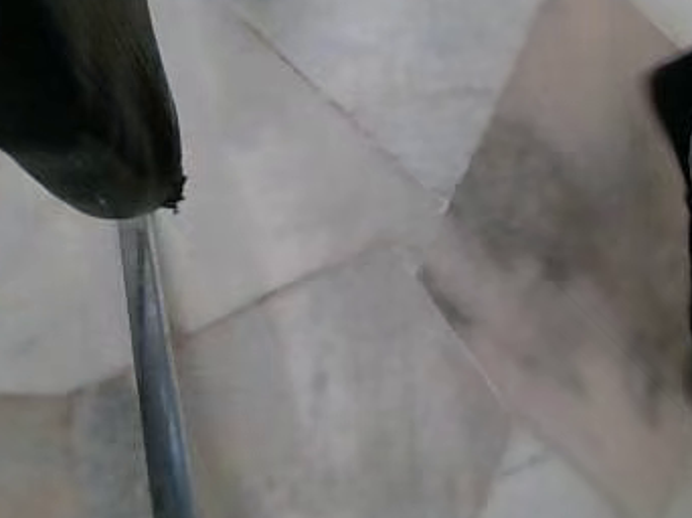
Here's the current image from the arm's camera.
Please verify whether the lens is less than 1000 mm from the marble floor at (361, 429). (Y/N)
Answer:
Y
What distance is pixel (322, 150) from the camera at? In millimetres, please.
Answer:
611 mm
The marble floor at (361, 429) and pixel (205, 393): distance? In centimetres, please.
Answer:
12.4 cm
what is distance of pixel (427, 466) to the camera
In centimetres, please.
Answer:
64.7 cm
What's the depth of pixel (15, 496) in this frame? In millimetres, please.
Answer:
618 mm
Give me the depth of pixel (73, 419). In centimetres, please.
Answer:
61.5 cm
